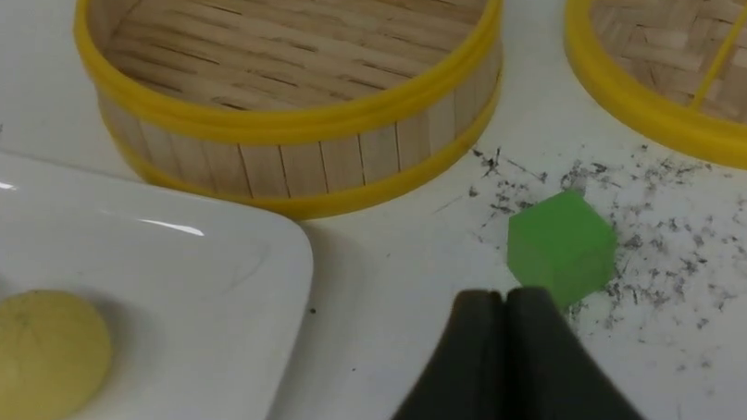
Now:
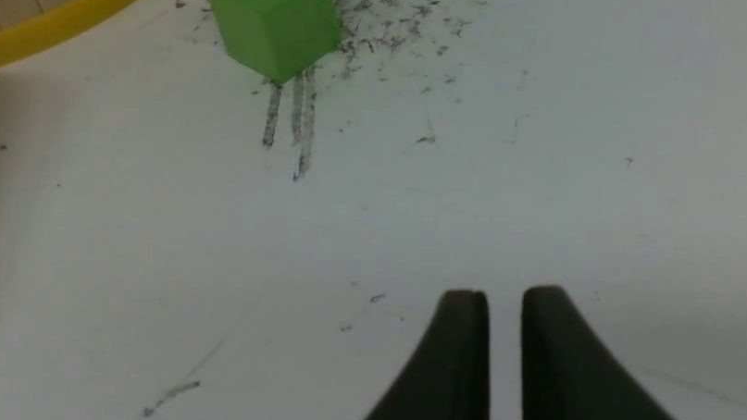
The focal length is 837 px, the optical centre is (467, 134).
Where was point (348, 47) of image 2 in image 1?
[614, 290]
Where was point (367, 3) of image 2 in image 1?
[637, 241]
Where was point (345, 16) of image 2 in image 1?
[616, 252]
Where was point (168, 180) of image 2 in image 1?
hidden
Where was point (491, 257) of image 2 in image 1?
out of view
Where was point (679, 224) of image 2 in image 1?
out of view
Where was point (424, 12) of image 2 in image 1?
[691, 269]
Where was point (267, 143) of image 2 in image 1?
hidden
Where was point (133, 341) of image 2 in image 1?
out of view
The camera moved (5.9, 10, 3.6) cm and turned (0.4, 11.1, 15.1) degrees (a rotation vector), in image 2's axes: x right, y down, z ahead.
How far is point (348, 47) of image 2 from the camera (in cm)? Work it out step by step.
In image 1: (614, 290)
Lens distortion: small
With the camera's turn undone = (614, 290) rotated by (-0.4, -11.1, -15.1) degrees = (488, 271)
Shift in y = 271 - 47 = 224 px
Pixels from centre = 271 - 134 = 137 px
Depth = (focal length * move down - pixels from centre * move ahead) / shift = (837 * 10 - 137 * 3.6) / 224 = (8370 - 493.2) / 224 = 7876.8 / 224 = 35.2 cm
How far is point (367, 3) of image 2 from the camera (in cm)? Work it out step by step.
In image 1: (637, 241)
Lens distortion: small
With the camera's turn undone = (637, 241) rotated by (-0.4, -11.1, -15.1) degrees = (497, 218)
Shift in y = 218 - 3 = 215 px
Pixels from centre = 218 - 134 = 84 px
Depth = (focal length * move down - pixels from centre * move ahead) / shift = (837 * 10 - 84 * 3.6) / 215 = (8370 - 302.4) / 215 = 8067.6 / 215 = 37.5 cm
